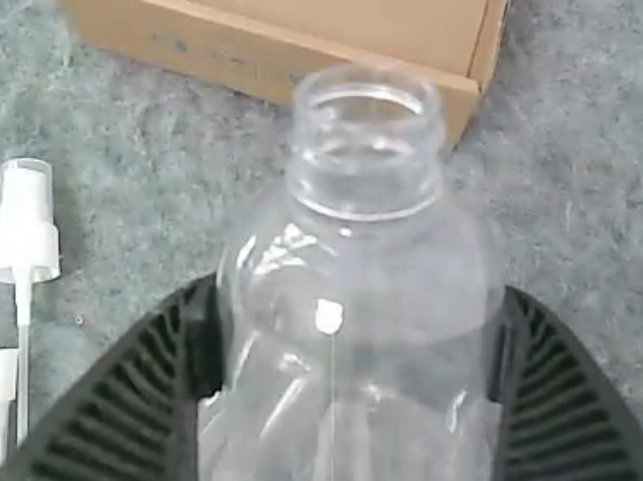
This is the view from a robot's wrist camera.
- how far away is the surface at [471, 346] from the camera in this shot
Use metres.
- The surface at [471, 346] sits about 0.127 m away.
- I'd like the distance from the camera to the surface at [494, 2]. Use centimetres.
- Somewhere near 30.9 cm.
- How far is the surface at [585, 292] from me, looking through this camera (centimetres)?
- Looks like 29.2 cm.
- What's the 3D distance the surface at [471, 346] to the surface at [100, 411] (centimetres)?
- About 5.8 cm apart.
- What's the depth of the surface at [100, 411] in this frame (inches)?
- 4.1 in.
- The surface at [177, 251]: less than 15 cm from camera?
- No
